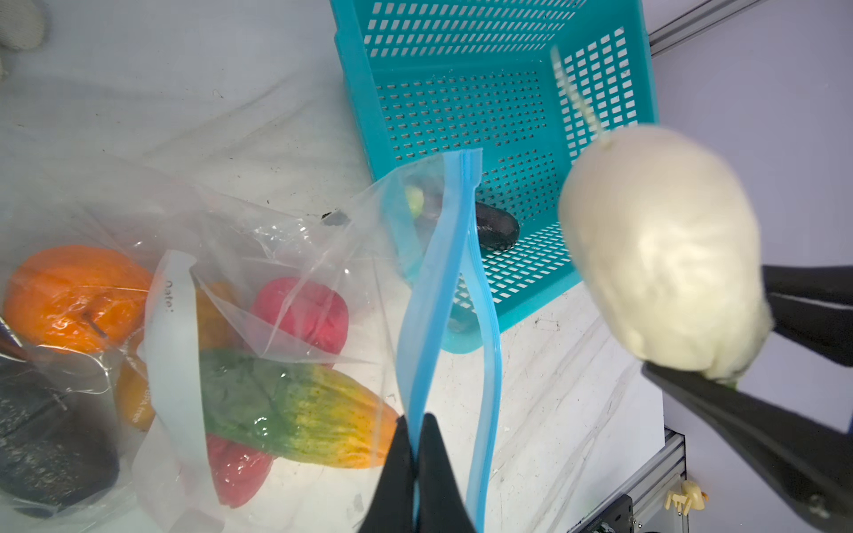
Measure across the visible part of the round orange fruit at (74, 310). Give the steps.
Physical size ≈ 6.0 cm
Opposite edges: (67, 349), (86, 246)
Size in pixels = √((86 − 67)² + (349 − 246)²) = 105 px
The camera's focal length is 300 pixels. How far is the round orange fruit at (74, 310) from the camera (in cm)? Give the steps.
Depth = focal length × physical size ÷ size in pixels = 300 × 6.0 ÷ 105 = 17.1 cm
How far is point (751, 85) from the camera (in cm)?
47.1
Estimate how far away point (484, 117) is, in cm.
35.0
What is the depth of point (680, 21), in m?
0.523
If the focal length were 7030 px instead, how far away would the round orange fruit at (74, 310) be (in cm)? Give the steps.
Depth = focal length × physical size ÷ size in pixels = 7030 × 6.0 ÷ 105 = 401.7 cm
